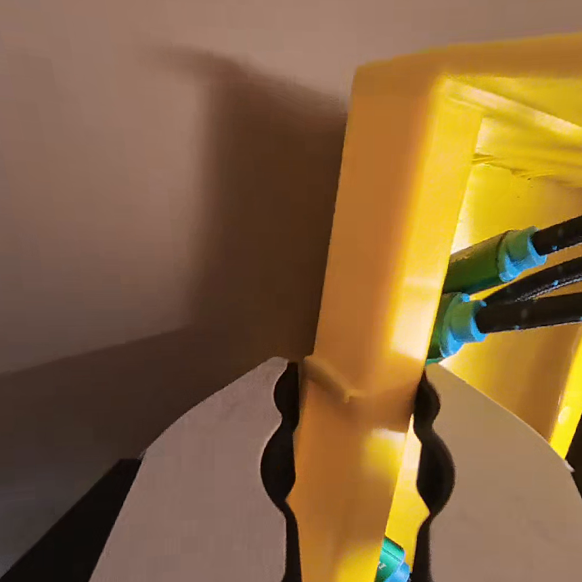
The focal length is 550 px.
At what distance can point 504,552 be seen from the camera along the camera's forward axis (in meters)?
0.068

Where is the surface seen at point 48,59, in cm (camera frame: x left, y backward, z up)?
(4.5, -12.3, 4.1)

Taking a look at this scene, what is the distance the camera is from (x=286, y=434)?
0.337 feet

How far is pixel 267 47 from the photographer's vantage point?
0.140 m

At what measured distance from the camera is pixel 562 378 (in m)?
0.195

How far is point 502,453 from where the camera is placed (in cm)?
8.9

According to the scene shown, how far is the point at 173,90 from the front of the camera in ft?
0.437

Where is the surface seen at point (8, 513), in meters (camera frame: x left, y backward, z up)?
(0.069, -0.137, -0.057)

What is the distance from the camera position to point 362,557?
0.407 ft

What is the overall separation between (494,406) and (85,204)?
9.7cm

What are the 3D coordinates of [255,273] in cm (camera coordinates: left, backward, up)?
(0.8, -15.1, 0.3)

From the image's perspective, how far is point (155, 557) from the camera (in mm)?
73

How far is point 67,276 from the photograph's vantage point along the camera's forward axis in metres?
0.132
